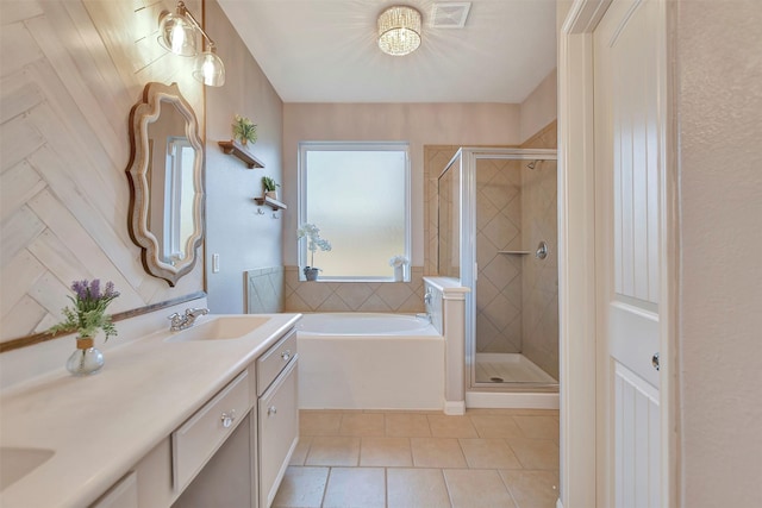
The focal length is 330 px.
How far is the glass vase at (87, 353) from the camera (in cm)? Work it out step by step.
Endpoints: (84, 336), (84, 375)
Physical size ≈ 10.8 cm
Size in pixels = 375 - 336 = 39 px
Distance = focal length · physical size / size in pixels = 330 · 10.8 / 39 = 91.4 cm
